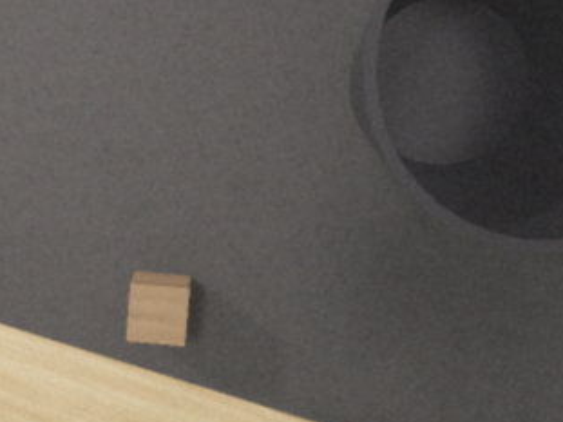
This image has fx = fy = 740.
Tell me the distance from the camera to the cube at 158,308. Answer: around 0.242 metres
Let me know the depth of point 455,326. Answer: around 0.274 metres
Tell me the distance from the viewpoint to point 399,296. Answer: around 0.271 metres
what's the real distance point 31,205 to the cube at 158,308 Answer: around 0.059 metres
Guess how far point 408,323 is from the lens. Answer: around 0.272 metres
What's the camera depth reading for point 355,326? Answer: around 0.270 metres
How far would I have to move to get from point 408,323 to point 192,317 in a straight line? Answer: around 0.076 metres
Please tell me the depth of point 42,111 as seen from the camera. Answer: around 0.248 metres
